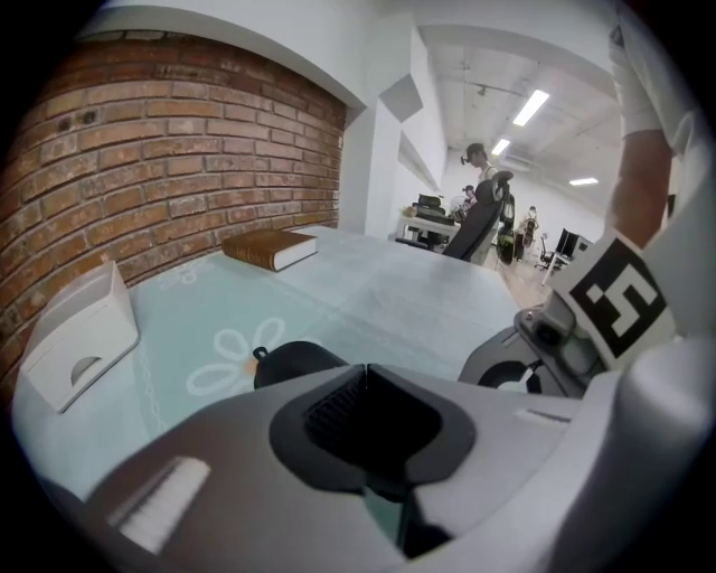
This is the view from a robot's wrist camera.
From where the picture was taken, the brown book near (269, 250) is about 34 centimeters away.
The range from the camera to the case near (293, 358) is 12 centimeters.
The estimated depth of pixel (327, 198) from the camera is 87 centimeters.
Pixel (242, 319) lies at roughly 21 centimeters from the camera.
Pixel (366, 375) sits 10 centimeters from the camera.
